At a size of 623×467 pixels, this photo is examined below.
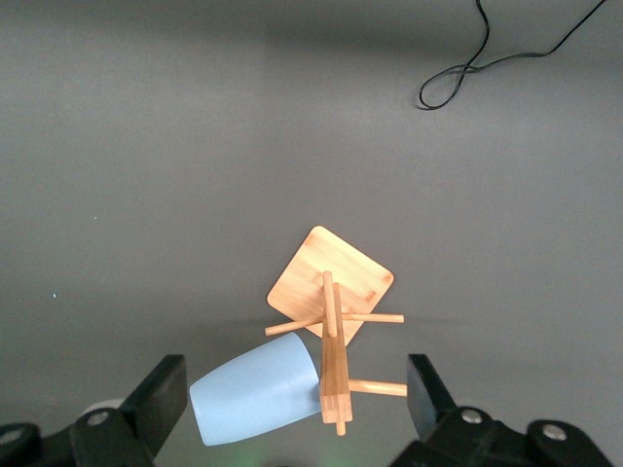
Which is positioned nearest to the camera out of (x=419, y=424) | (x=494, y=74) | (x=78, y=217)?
(x=419, y=424)

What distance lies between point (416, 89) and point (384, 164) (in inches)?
5.09

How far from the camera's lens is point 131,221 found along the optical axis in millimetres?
641

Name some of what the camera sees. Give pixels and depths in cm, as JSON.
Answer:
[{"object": "cup", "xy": [258, 400], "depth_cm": 31.7}]

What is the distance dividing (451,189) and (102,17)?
630 millimetres

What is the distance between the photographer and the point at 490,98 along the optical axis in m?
0.61

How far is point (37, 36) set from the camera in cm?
60.4

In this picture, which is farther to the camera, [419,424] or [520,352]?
[520,352]

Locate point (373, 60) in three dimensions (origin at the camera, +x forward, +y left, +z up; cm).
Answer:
(60.2, -9.5, 28.0)

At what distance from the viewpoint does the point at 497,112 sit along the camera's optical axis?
1.999ft

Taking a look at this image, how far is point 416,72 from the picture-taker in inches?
23.75

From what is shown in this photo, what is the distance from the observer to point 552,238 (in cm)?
63.4

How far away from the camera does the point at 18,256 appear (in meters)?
0.65

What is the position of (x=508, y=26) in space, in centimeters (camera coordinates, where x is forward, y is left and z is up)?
(59.3, -30.9, 33.2)

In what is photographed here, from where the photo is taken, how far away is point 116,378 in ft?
2.23

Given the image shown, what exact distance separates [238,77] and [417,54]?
0.948 feet

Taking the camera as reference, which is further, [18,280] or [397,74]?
[18,280]

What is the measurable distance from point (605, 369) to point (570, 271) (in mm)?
193
